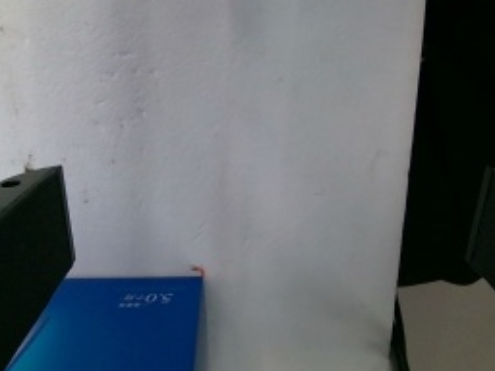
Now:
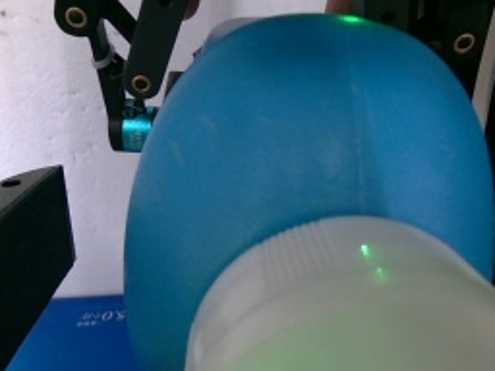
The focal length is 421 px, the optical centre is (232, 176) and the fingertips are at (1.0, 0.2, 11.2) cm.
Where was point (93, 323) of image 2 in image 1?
[137, 305]
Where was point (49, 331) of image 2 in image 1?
[89, 311]
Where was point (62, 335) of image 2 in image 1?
[103, 316]
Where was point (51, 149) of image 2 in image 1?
[97, 115]
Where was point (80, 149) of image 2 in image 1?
[128, 116]
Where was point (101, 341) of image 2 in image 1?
[146, 324]
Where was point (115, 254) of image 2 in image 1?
[159, 232]
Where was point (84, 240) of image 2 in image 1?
[127, 217]
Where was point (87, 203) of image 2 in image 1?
[134, 175]
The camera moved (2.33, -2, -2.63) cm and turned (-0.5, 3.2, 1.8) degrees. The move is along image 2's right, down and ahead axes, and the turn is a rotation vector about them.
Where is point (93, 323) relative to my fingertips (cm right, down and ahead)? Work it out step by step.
Match in image 1: (137, 305)
Lens distortion: small
Corrected for the turn = (137, 305) rotated by (0.5, -3.2, -1.8) degrees = (116, 306)
Shift in x = 116 − 93 = 23 px
Pixels from centre = 116 − 232 = -116 px
Depth = (focal length × move right − pixels from centre × move ahead) ÷ shift = (421 × 2.33 − (-116) × (-2.63)) ÷ 23 = (980.93 − 305.08) ÷ 23 = 675.85 ÷ 23 = 29.4 cm
Right of the camera = (x − centre x) × depth ÷ focal length = (93 − 232) × 29.4 ÷ 421 = -9.7 cm
Down from the camera = (y − centre y) × depth ÷ focal length = (323 − 176) × 29.4 ÷ 421 = 10.3 cm
From the fingertips = (right, down, depth) − fingertips = (-9.7, 10.3, 29.4) − (1.0, 0.2, 11.2) = (-10.7, 10.1, 18.2) cm
If I closed now, would that point be between the fingertips? no
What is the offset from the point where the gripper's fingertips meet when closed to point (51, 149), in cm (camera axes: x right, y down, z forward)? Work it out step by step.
Match in image 1: (97, 115)
Lens distortion: small
Corrected for the turn = (97, 115) rotated by (0.5, -3.2, -1.8) degrees = (68, 115)
Shift in y = 115 − 149 = -34 px
Pixels from centre = 115 − 176 = -61 px
Depth = (focal length × move down − pixels from centre × move ahead) ÷ shift = (421 × (-2) − (-61) × (-2.63)) ÷ (-34) = (-842 − 160.43) ÷ (-34) = -1002.43 ÷ (-34) = 29.5 cm
Right of the camera = (x − centre x) × depth ÷ focal length = (51 − 232) × 29.5 ÷ 421 = -12.7 cm
Down from the camera = (y − centre y) × depth ÷ focal length = (149 − 176) × 29.5 ÷ 421 = -1.9 cm
From the fingertips = (right, down, depth) − fingertips = (-12.7, -1.9, 29.5) − (1.0, 0.2, 11.2) = (-13.7, -2.1, 18.3) cm
If I closed now, would that point be between the fingertips? no
